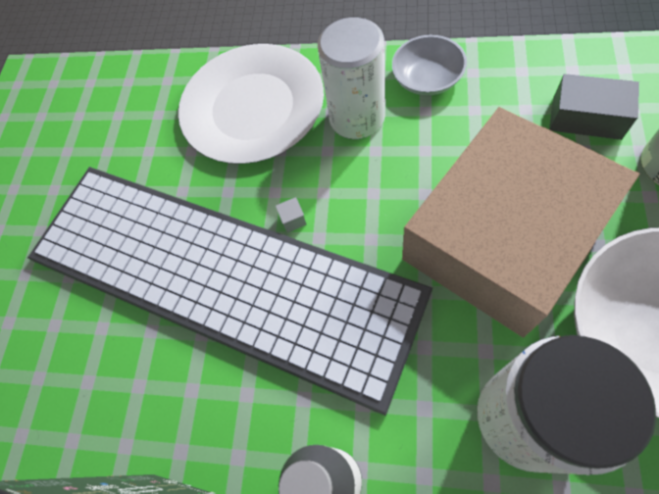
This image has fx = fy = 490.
<question>What's the straight distance from the cube @ [291, 215] over to the keyboard @ [239, 285]?</question>
<answer>Close to 9.2 centimetres.</answer>
<question>Compute the depth of the block @ [594, 106] in camera coordinates.</question>
<answer>Roughly 52.1 centimetres from the viewpoint.</answer>
<question>Which of these is closer to the viewer: the bowl @ [429, 65] or pixel [389, 343]?</question>
<answer>pixel [389, 343]</answer>
<question>Need depth of the cube @ [291, 215] from the camera.</question>
<answer>It's 52.5 centimetres away.</answer>
<question>which is nearer, pixel [606, 199] or pixel [572, 83]</question>
<answer>Going with pixel [606, 199].</answer>
<question>How much is the distance from pixel [259, 172] to the block @ [594, 106]?</question>
<answer>Best guess: 36.8 centimetres.</answer>
